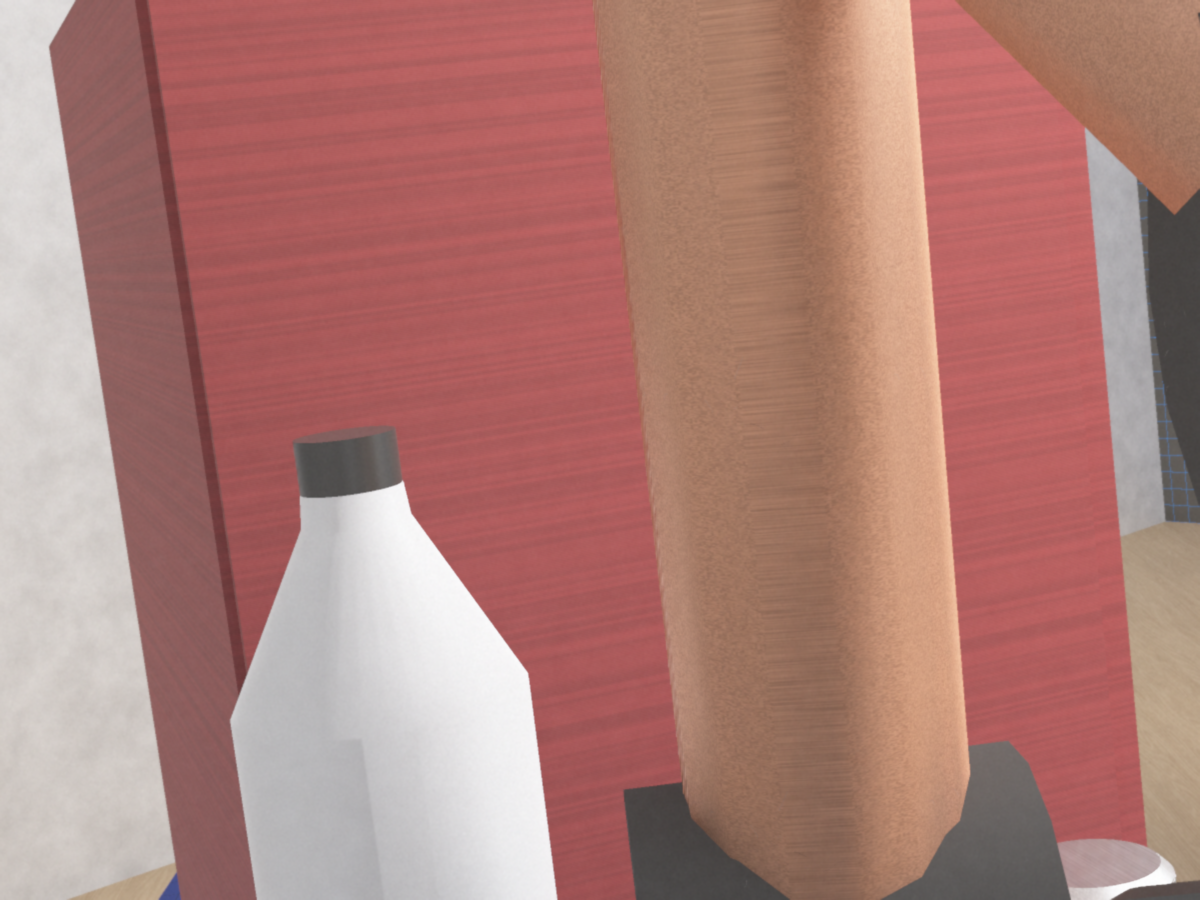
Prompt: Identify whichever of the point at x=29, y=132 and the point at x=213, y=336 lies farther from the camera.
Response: the point at x=29, y=132

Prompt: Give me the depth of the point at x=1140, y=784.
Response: approx. 73.6 cm

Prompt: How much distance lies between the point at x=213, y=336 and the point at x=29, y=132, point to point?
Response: approx. 247.8 cm

